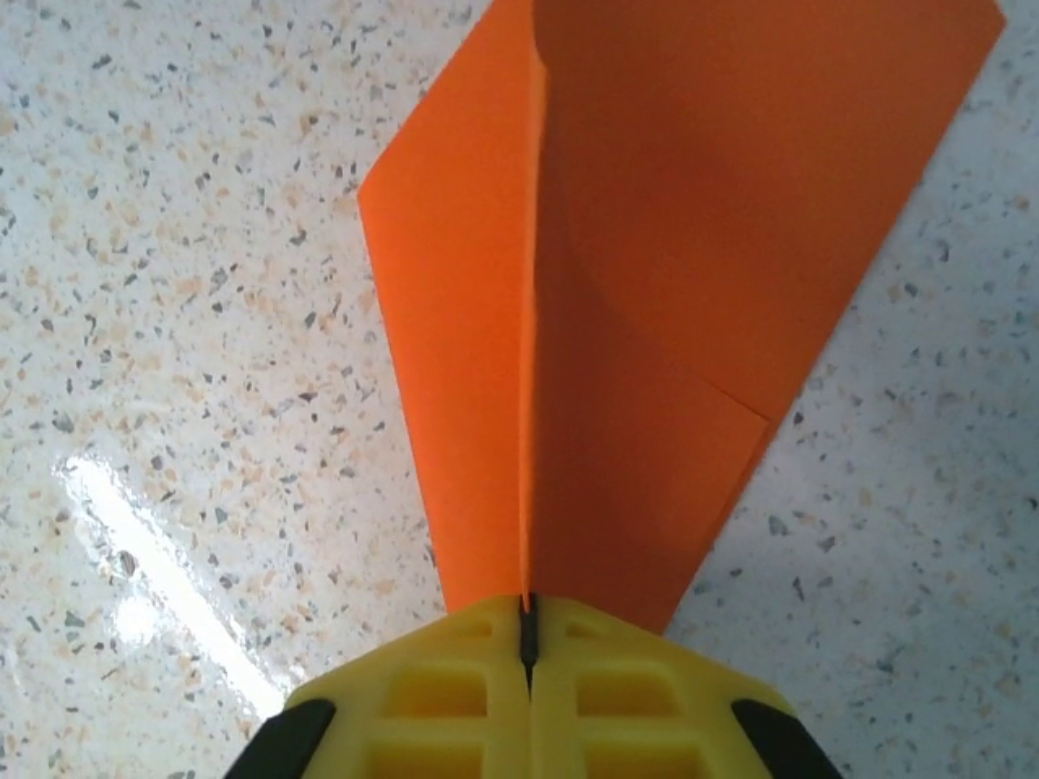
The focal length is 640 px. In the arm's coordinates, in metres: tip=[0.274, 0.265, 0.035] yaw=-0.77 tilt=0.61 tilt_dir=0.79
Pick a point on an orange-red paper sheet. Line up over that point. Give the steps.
Orange-red paper sheet: pixel (629, 211)
Where the gripper would land: (529, 601)
Error right in the picture ≈ 0.020 m
Error up in the picture ≈ 0.075 m
Picture right, in the arm's axes = (cos(yaw), sin(yaw)) = (cos(-0.77), sin(-0.77)) = (0.718, -0.696)
Picture up, in the arm's axes = (-sin(yaw), cos(yaw)) = (0.696, 0.718)
Move = error right * picture right + error up * picture up = 0.020 * (0.718, -0.696) + 0.075 * (0.696, 0.718) = (0.067, 0.040) m
Target = tip + move = (0.274, 0.265) + (0.067, 0.040) = (0.341, 0.305) m
Distance to move = sqrt(0.067^2 + 0.040^2) = 0.078 m
Lined up before moving (within 0.02 m)? 0.078 >= 0.02, so no
